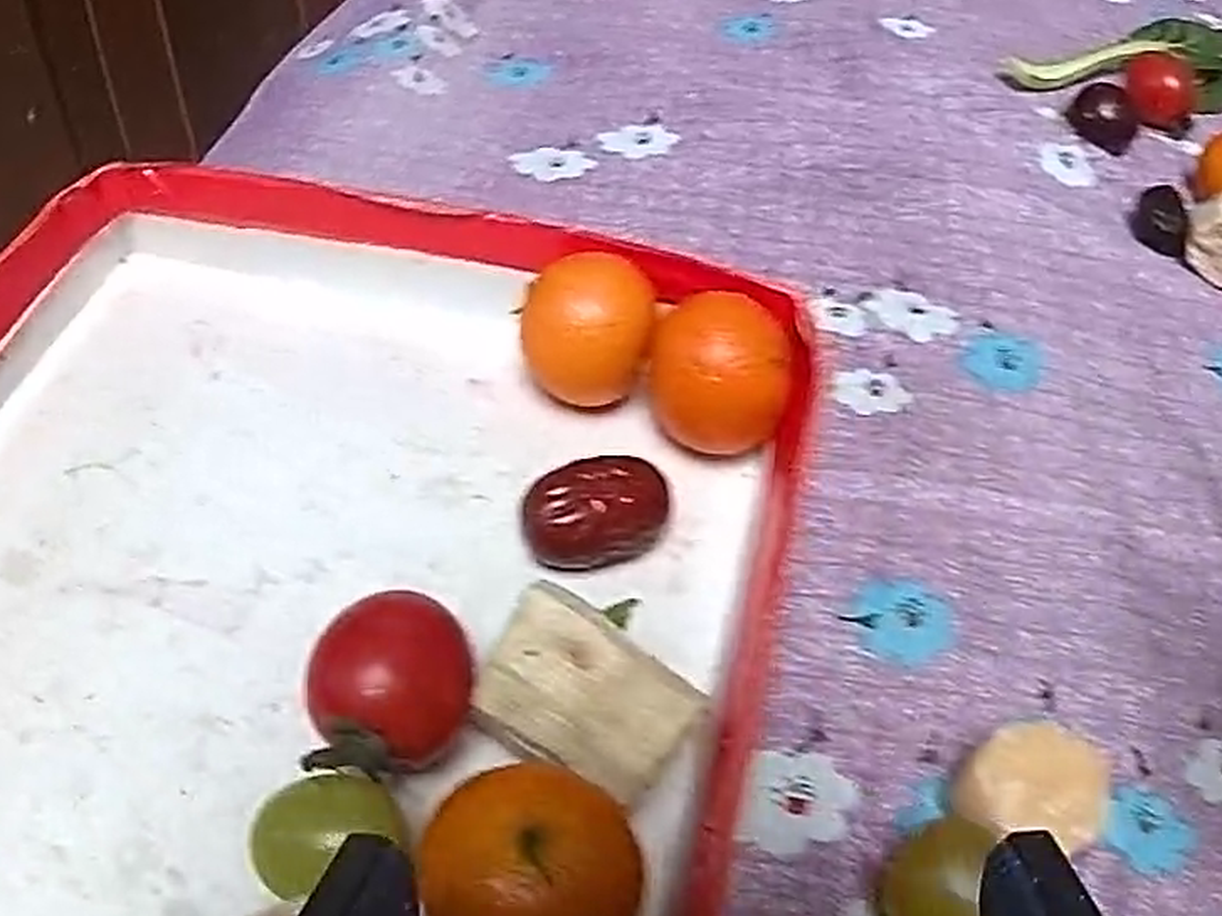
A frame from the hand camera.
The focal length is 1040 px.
**Filling the blank in 'the red round fruit at pixel (389, 666) is to the ___ of the red date', which word makes it true, right or left?**
Left.

**With a barrier placed midway between the orange at pixel (528, 863) and the green fruit at pixel (305, 817), which side of it in the image, right or left, would the arm reach to grab the green fruit at pixel (305, 817)?**
Left.

**If x were measured rightward from the left edge, which of the green fruit at pixel (305, 817) and the image centre would have the higher x, the centre or the object?**
The centre.

**If the red round fruit at pixel (389, 666) and the red date are sorted by x with reverse=True, which ends up last, the red round fruit at pixel (389, 666) or the red date?**
The red round fruit.

